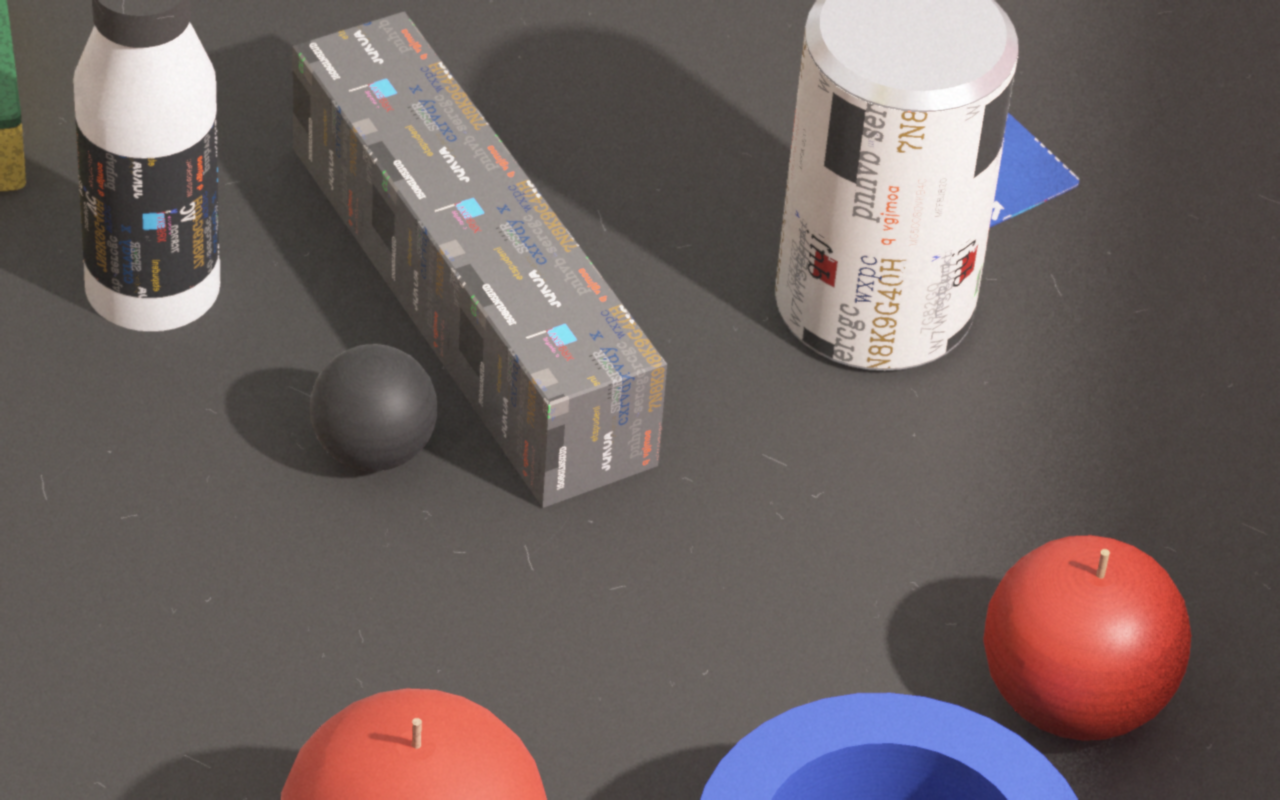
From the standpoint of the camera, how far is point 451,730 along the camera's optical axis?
3.725 feet

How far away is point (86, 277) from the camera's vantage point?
4.368 feet

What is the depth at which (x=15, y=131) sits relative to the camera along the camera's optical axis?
1351mm

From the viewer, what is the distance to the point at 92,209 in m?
1.300

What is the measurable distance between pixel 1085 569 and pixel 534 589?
0.173m

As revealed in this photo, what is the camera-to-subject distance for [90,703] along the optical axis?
1.222 metres

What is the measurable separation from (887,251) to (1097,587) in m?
0.147

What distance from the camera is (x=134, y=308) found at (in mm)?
1322

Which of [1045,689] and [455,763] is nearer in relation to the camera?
[455,763]

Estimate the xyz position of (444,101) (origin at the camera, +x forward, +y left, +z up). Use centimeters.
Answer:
(134.3, 6.4, 9.8)

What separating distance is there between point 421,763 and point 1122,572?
0.223 metres

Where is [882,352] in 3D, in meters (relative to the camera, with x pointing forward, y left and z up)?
(1.325, -0.078, 0.015)

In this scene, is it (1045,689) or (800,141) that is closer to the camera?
(1045,689)

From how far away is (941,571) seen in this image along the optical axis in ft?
4.193

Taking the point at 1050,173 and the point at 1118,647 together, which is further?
the point at 1050,173

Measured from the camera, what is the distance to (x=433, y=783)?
112.2cm

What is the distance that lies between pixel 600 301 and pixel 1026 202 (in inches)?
7.28
